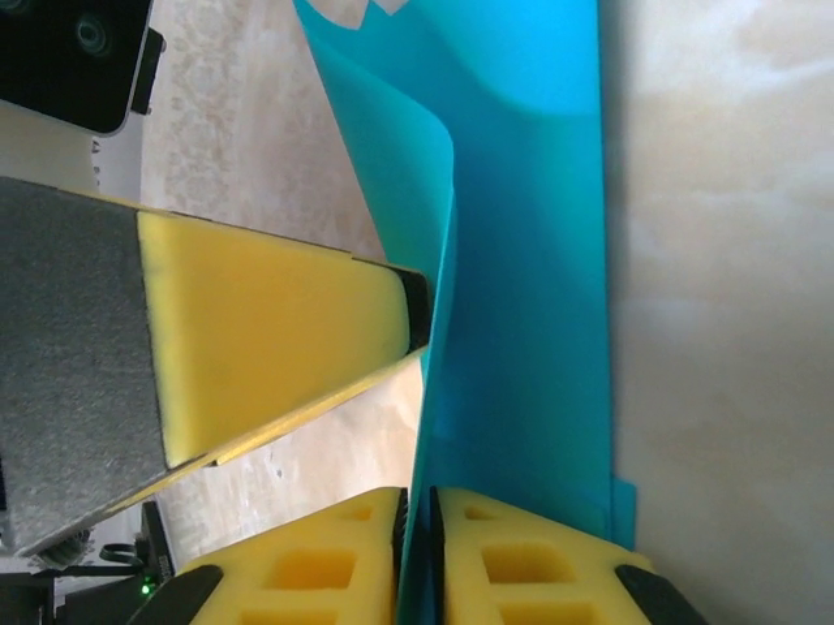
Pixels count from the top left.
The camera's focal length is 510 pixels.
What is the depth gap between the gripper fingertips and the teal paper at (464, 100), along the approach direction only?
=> approximately 4 centimetres
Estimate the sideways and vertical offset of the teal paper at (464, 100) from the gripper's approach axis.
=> right 1 centimetre / up 7 centimetres
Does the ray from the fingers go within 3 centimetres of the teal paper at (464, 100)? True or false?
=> false
